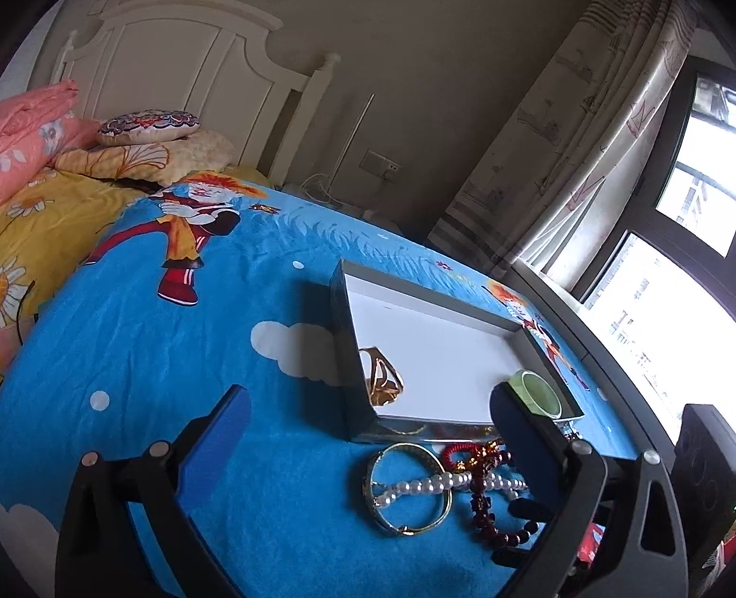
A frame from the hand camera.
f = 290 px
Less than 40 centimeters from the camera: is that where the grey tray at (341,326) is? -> yes
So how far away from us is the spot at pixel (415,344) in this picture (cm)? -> 27.1 centimeters
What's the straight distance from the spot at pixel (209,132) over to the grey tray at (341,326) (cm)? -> 103.6 centimeters
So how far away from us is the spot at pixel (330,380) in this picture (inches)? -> 7.7 inches
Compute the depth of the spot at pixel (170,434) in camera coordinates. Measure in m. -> 0.110 meters
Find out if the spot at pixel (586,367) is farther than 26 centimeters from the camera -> yes
